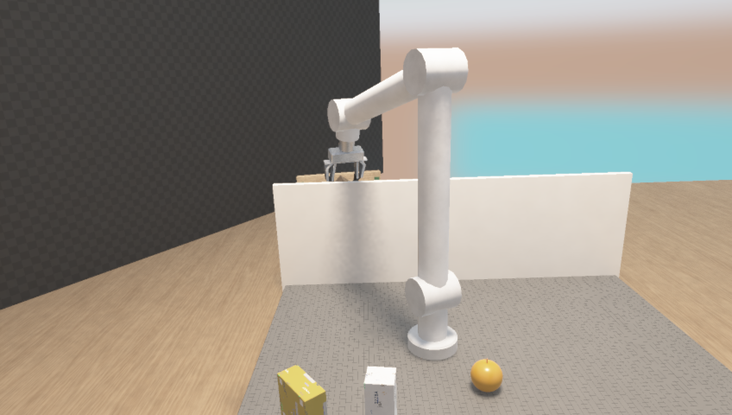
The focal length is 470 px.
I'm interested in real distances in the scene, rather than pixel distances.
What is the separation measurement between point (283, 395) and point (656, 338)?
2.972 feet

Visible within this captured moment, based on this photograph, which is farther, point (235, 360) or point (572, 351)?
point (235, 360)

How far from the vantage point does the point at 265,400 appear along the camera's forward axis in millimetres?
957

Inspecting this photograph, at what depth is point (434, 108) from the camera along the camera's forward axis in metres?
0.925

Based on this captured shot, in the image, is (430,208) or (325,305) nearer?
(430,208)

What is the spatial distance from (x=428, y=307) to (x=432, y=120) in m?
0.404

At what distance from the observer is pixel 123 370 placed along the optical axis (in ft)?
7.332

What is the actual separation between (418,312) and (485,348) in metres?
0.198

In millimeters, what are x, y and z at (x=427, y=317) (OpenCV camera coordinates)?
(141, 251, 1063)

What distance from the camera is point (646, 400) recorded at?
0.919 m

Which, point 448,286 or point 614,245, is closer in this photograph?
point 448,286

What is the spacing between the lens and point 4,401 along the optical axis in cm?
204.7

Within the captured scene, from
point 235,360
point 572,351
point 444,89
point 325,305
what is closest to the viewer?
point 444,89

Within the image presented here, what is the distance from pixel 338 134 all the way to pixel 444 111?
480 mm

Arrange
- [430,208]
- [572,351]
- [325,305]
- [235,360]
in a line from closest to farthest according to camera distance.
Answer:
[430,208]
[572,351]
[325,305]
[235,360]

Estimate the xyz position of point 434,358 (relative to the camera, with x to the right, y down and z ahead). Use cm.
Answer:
(15.6, 34.3, 106.1)

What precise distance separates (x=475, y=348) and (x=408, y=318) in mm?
207

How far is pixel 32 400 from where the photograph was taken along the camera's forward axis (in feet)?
6.714

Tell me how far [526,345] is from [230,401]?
4.595 ft

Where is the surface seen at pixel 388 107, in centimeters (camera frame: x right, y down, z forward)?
(5.2, -23.7, 110.6)

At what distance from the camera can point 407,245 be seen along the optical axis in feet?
4.692

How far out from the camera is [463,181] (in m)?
1.373

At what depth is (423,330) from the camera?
42.52 inches
